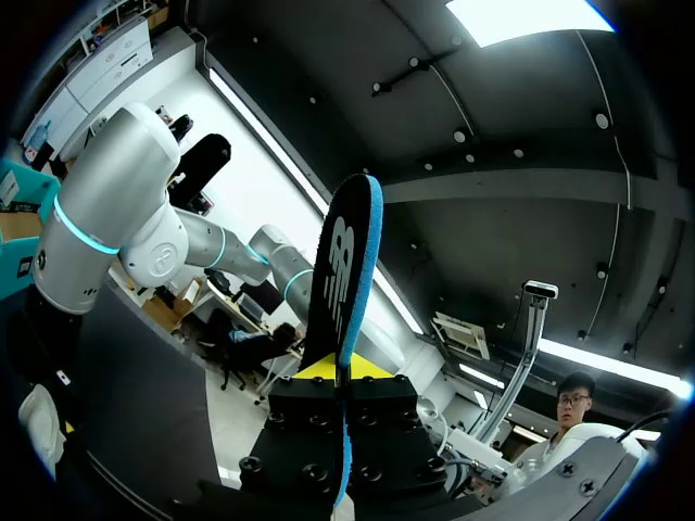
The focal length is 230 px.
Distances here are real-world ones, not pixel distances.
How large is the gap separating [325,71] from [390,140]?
1.29 meters

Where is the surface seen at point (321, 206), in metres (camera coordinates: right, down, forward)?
(-0.335, -0.841, 3.154)

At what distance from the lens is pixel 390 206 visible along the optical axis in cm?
347.2

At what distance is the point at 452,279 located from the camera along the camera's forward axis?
145.91 inches

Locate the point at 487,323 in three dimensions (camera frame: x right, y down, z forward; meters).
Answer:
(2.290, 0.934, 3.134)

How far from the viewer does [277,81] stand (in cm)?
236.7

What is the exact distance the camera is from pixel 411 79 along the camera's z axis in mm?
1618

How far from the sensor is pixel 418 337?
15.522ft

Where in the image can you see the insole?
(342, 271)

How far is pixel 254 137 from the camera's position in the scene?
2764mm

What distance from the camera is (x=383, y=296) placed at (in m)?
4.17

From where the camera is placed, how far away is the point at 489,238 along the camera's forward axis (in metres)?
2.51

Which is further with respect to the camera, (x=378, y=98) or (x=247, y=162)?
(x=247, y=162)

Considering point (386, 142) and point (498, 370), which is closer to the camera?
point (386, 142)

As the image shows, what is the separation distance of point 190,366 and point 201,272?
2409 millimetres

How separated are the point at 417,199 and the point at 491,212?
2.982ft

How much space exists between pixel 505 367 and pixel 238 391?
4.44 metres

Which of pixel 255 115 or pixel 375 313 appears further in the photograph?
pixel 375 313
